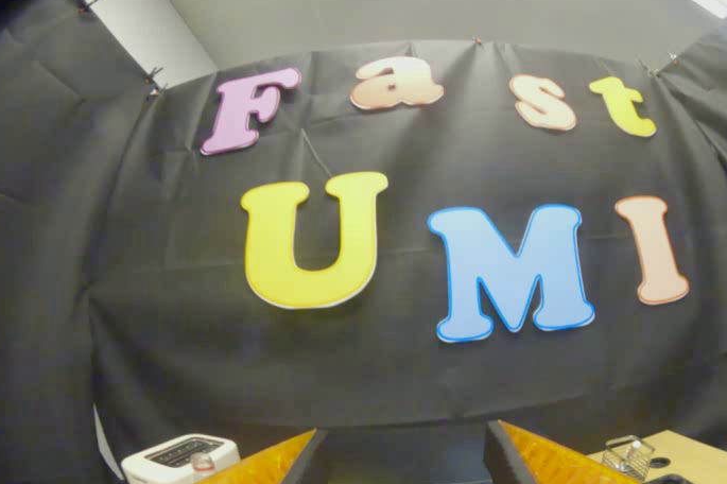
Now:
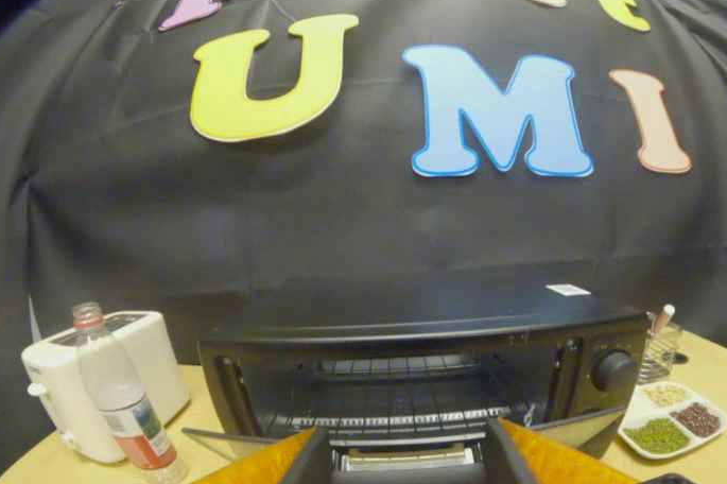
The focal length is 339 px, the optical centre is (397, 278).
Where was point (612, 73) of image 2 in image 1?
[618, 205]
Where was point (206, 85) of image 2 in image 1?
[257, 243]
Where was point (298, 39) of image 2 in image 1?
[335, 201]
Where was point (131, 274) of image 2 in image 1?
[196, 399]
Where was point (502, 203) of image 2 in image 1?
[513, 358]
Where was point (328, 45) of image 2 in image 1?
[363, 212]
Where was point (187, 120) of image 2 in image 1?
[243, 277]
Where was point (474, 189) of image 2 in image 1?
[490, 349]
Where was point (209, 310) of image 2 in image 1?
[269, 436]
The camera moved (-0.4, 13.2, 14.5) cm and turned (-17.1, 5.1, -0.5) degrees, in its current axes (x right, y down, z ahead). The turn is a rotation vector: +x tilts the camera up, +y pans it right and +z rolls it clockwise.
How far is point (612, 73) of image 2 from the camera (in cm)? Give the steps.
Match in image 1: (618, 205)
Lens distortion: too large to triangulate
Estimated depth ~ 52.6 cm
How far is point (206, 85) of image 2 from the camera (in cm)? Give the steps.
Match in image 1: (257, 243)
Lens distortion: too large to triangulate
Estimated depth ~ 49.3 cm
